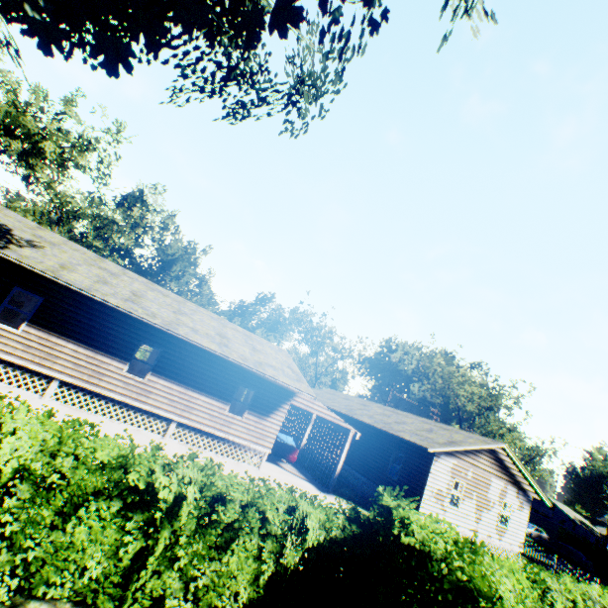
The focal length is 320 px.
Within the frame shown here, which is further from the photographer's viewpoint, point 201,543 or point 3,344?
point 3,344

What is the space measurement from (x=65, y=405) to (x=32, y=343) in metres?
2.83

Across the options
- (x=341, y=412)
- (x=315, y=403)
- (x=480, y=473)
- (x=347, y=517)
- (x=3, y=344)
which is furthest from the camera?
(x=341, y=412)

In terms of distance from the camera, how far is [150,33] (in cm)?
569

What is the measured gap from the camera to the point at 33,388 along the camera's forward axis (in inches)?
501

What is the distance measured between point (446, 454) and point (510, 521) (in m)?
7.78

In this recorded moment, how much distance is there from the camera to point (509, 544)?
66.4ft

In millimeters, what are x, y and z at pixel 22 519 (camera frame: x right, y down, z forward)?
(-3840, 2949, 4363)

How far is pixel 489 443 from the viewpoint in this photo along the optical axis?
1960cm

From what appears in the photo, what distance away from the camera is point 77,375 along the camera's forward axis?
524 inches

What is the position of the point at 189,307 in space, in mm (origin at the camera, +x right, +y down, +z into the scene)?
(-6795, 251, 18988)

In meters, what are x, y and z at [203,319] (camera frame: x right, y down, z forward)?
(-5.75, 0.92, 18.26)

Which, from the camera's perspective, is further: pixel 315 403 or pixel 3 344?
pixel 315 403

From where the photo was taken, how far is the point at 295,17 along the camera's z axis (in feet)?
20.1

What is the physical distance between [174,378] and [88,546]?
10.7m

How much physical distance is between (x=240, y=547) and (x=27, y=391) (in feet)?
39.9

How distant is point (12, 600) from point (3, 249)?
470 inches

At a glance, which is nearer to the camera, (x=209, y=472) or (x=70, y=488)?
(x=70, y=488)

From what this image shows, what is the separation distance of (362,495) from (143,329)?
57.3 ft

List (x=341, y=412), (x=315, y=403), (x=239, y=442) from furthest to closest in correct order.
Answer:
(x=341, y=412), (x=315, y=403), (x=239, y=442)

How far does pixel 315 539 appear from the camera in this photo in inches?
243

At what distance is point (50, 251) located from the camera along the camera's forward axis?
47.6ft

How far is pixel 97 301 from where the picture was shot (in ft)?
45.4
